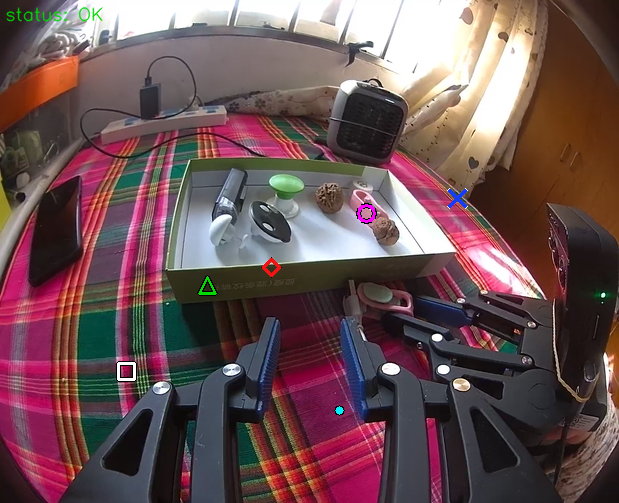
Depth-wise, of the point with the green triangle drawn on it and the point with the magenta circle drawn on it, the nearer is the point with the green triangle drawn on it.
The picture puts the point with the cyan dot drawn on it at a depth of 4.9 in.
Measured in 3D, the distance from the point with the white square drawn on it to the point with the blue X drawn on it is 21.2 in.
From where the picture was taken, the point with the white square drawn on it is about 4.1 in away.
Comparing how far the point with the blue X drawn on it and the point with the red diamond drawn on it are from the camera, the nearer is the point with the red diamond drawn on it.
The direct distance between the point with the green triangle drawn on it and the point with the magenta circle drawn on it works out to 6.9 in.
